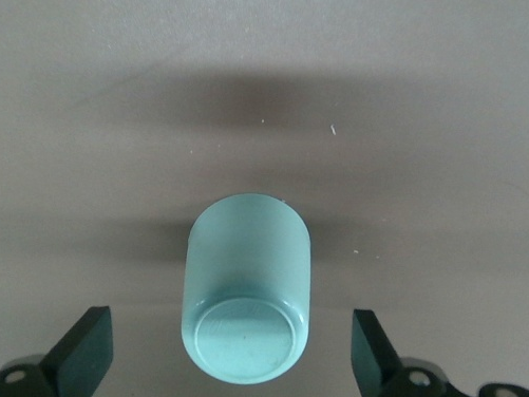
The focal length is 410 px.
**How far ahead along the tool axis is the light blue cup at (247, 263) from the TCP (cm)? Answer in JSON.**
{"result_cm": 1.8}

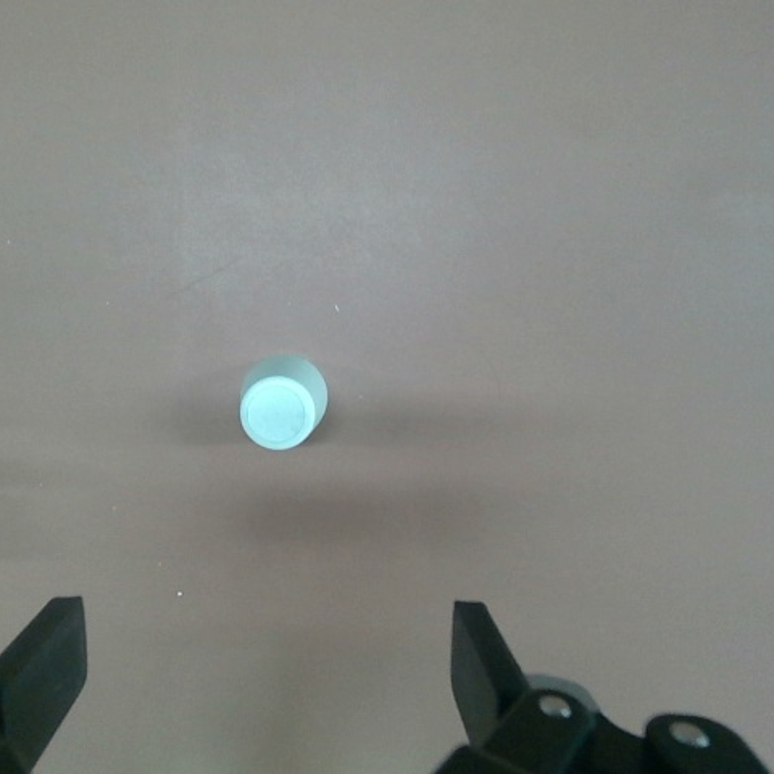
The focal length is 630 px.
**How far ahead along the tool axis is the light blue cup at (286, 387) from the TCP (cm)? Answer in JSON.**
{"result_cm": 30.0}

